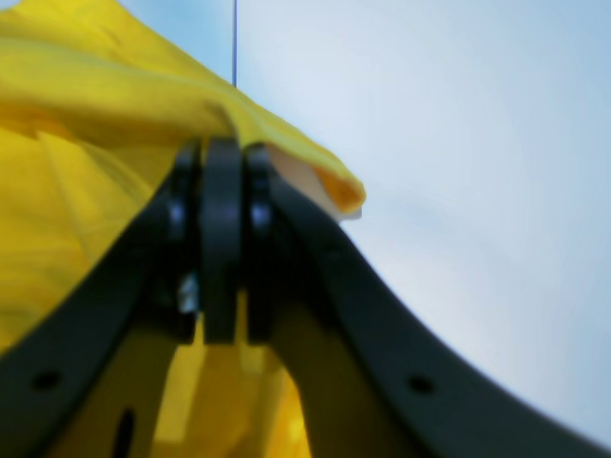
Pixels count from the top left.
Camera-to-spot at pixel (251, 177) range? 96 mm.
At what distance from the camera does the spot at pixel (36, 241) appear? 182 mm.
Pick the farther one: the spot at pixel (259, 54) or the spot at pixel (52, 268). The spot at pixel (259, 54).
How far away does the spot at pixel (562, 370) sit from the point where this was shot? 217 mm.
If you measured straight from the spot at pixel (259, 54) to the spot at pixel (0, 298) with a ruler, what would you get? 157 mm.
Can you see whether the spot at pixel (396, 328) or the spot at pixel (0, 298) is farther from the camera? The spot at pixel (0, 298).
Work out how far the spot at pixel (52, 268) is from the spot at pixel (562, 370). 217 mm.
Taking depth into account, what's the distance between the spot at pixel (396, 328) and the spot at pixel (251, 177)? 44 mm.
